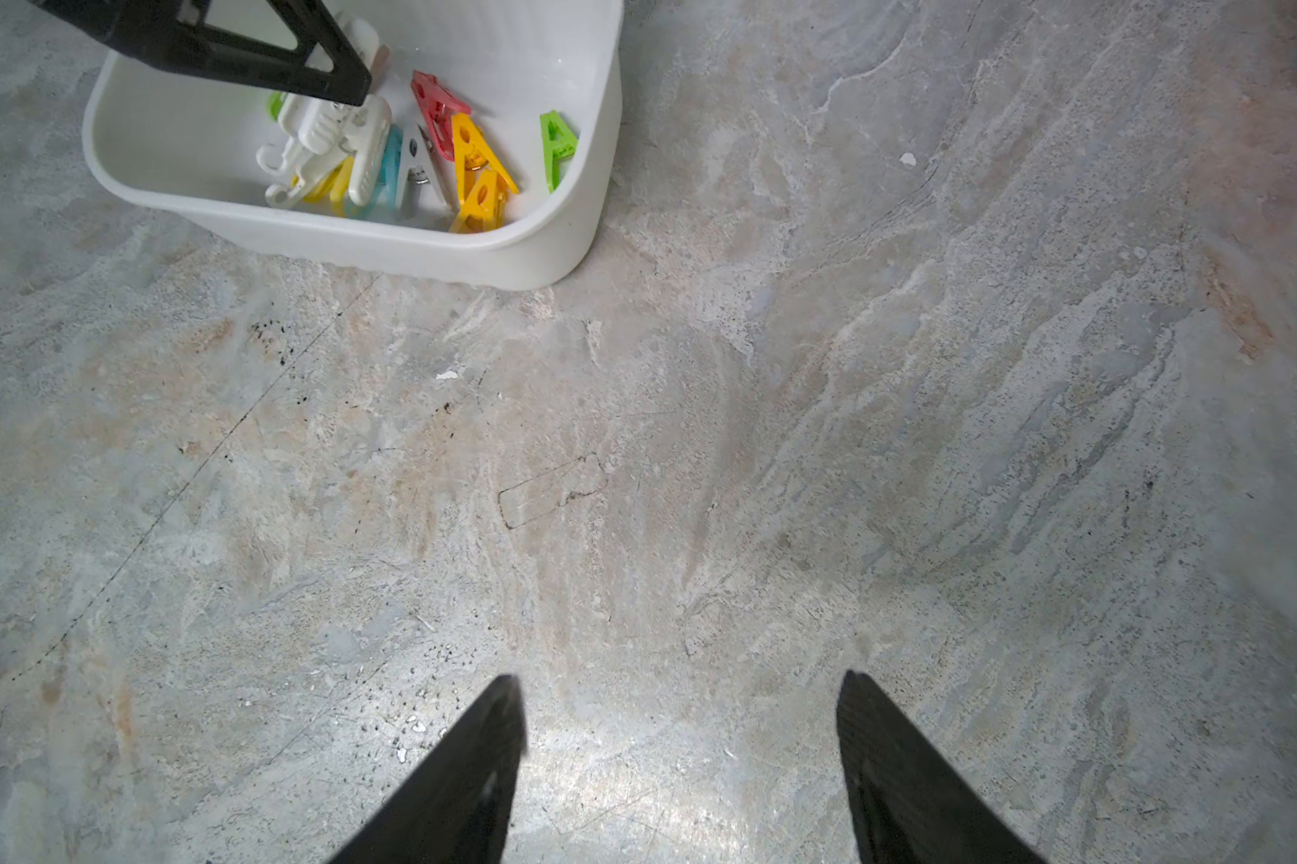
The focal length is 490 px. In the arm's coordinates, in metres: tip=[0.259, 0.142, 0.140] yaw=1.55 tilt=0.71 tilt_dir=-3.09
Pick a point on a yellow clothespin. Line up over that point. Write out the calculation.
Yellow clothespin: at (472, 149)
Spot straight below the gripper: (690, 618)
Offset right in the picture ≈ -0.123 m
Offset up in the picture ≈ 0.231 m
Picture right, in the arm's axes = (cos(yaw), sin(yaw)) = (cos(1.55), sin(1.55)) = (0.021, 1.000)
Picture up, in the arm's axes = (-sin(yaw), cos(yaw)) = (-1.000, 0.021)
Move = offset right · picture right + offset up · picture up = -0.123 · (0.021, 1.000) + 0.231 · (-1.000, 0.021) = (-0.234, -0.118) m
New position = tip + move = (0.259, 0.142) + (-0.234, -0.118) = (0.025, 0.024) m
Distance to move = √((-0.234)² + (-0.118)²) = 0.262 m
Already lined up (within 0.02 m)? 0.262 ≥ 0.02, so no
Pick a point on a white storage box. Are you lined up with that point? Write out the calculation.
White storage box: at (521, 53)
Spot straight below the gripper: (690, 618)
Offset right in the picture ≈ -0.103 m
Offset up in the picture ≈ 0.300 m
Picture right, in the arm's axes = (cos(yaw), sin(yaw)) = (cos(1.55), sin(1.55)) = (0.021, 1.000)
Picture up, in the arm's axes = (-sin(yaw), cos(yaw)) = (-1.000, 0.021)
Move = offset right · picture right + offset up · picture up = -0.103 · (0.021, 1.000) + 0.300 · (-1.000, 0.021) = (-0.302, -0.097) m
New position = tip + move = (0.259, 0.142) + (-0.302, -0.097) = (-0.043, 0.045) m
Distance to move = √((-0.302)² + (-0.097)²) = 0.317 m
Lined up (within 0.02 m)? 0.317 ≥ 0.02, so no
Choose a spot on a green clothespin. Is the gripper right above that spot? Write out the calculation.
Green clothespin: at (559, 140)
Spot straight below the gripper: (690, 618)
Offset right in the picture ≈ -0.074 m
Offset up in the picture ≈ 0.238 m
Picture right, in the arm's axes = (cos(yaw), sin(yaw)) = (cos(1.55), sin(1.55)) = (0.021, 1.000)
Picture up, in the arm's axes = (-sin(yaw), cos(yaw)) = (-1.000, 0.021)
Move = offset right · picture right + offset up · picture up = -0.074 · (0.021, 1.000) + 0.238 · (-1.000, 0.021) = (-0.240, -0.069) m
New position = tip + move = (0.259, 0.142) + (-0.240, -0.069) = (0.019, 0.073) m
Distance to move = √((-0.240)² + (-0.069)²) = 0.250 m
Lined up (within 0.02 m)? 0.250 ≥ 0.02, so no
